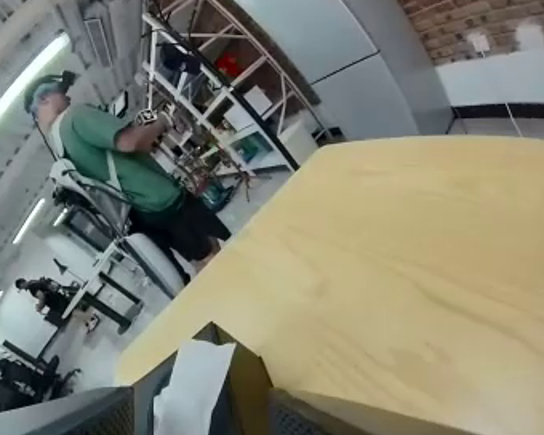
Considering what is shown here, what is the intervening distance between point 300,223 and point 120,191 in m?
0.79

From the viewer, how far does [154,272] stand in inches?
36.07

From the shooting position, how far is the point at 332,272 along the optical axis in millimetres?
249

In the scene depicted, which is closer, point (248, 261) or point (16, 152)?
point (248, 261)

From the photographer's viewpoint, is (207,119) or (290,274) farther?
(207,119)

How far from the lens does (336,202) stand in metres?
0.34

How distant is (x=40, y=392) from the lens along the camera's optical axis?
1695mm

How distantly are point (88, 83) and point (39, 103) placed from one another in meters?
3.52

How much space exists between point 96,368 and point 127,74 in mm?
5418

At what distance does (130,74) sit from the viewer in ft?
14.07

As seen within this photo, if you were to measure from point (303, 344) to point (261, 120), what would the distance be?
172.7cm

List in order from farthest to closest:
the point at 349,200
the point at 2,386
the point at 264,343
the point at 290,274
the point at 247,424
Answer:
the point at 2,386
the point at 349,200
the point at 290,274
the point at 264,343
the point at 247,424

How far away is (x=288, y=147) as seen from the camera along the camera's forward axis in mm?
2137

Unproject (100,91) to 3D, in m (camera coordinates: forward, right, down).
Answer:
(3.681, -2.992, -2.558)

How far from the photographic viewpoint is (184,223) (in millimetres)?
972

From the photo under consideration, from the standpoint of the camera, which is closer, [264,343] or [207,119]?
[264,343]

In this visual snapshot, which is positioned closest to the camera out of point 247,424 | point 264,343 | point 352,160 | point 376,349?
point 247,424

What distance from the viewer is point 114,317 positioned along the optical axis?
2.35m

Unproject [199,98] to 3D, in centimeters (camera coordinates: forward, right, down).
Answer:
(298.6, -85.5, -157.6)

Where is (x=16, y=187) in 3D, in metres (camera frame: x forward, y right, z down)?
(2.840, -4.392, -0.816)

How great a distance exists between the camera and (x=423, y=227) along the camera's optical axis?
0.23 meters

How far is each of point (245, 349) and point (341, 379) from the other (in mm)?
84

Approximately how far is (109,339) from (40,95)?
10.452ft
